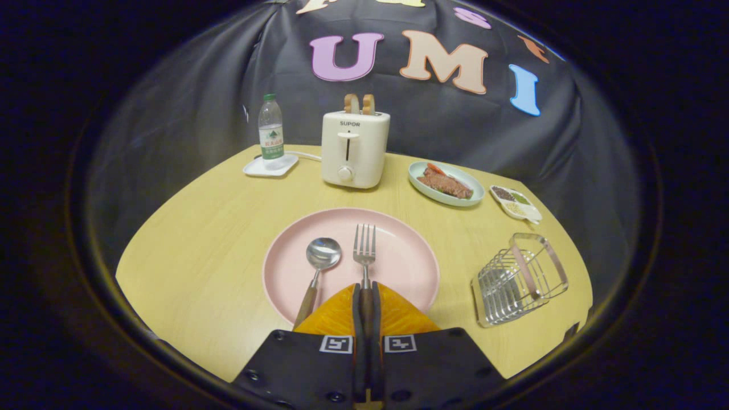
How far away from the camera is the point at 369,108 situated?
1.139 ft

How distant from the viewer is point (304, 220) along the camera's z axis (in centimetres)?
26.1

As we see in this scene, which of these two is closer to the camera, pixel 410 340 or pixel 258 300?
pixel 410 340

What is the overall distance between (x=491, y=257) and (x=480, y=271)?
0.281 feet

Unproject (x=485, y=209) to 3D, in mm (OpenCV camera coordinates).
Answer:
(290, -9, 398)

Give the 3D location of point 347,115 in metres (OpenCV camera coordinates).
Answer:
(-0.038, -0.202, 0.297)

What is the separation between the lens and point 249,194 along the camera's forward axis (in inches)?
13.59

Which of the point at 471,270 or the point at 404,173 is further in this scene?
the point at 404,173

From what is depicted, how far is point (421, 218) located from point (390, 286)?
17.6 cm

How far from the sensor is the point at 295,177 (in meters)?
0.426

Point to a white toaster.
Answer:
[354, 150]

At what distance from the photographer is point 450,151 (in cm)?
66.4

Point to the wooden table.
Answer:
(200, 251)

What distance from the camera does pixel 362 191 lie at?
15.74 inches

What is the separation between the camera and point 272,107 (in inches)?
12.98

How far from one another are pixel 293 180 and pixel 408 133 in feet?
1.601

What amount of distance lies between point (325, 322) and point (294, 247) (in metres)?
0.173

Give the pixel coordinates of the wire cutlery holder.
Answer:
(520,279)

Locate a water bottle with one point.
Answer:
(271,132)

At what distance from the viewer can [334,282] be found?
207 millimetres

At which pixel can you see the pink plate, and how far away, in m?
(410,267), 0.233 m

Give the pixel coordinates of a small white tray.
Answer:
(270,165)
